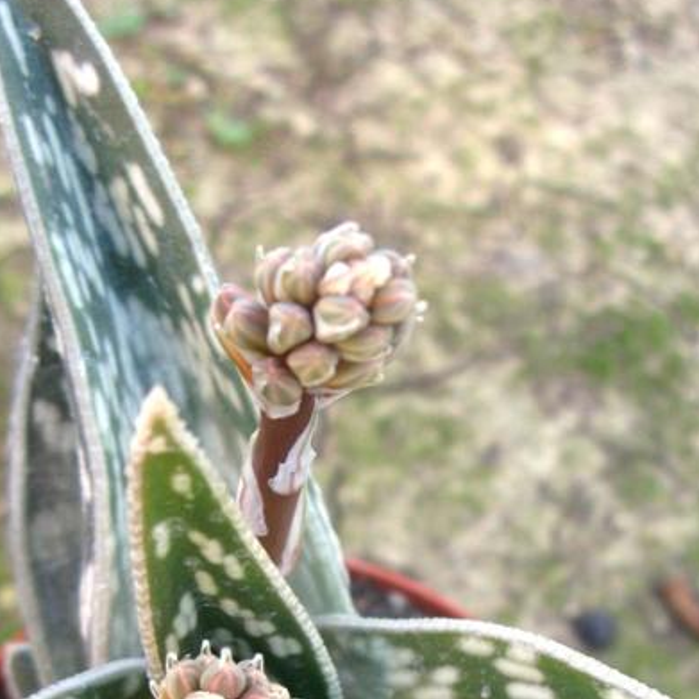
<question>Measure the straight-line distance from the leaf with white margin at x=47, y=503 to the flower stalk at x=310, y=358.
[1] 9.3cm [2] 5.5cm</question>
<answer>1</answer>
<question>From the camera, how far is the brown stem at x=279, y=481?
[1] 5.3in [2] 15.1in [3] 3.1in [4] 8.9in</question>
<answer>4</answer>
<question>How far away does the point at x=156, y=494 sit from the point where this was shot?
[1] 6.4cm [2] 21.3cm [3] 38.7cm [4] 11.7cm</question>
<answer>2</answer>
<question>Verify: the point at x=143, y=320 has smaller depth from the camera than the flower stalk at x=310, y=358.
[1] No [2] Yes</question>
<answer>1</answer>
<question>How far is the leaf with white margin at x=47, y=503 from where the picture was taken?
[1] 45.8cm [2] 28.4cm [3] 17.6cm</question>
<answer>2</answer>
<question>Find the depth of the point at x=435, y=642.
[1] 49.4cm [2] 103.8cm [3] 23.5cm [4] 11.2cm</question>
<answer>3</answer>
